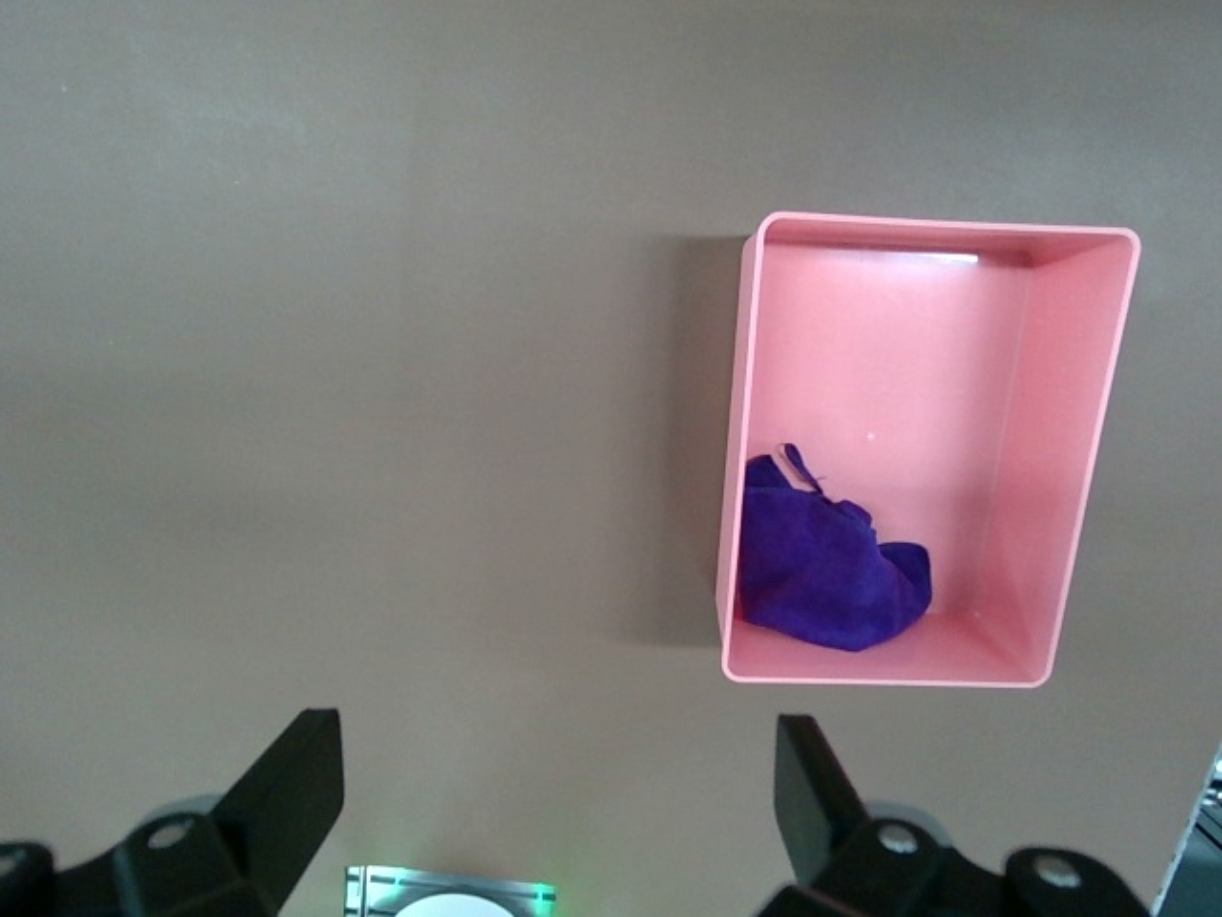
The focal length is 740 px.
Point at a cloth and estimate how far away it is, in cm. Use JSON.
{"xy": [833, 577], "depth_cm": 56.3}
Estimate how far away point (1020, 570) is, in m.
0.568
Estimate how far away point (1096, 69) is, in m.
0.520
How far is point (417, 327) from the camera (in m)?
0.560
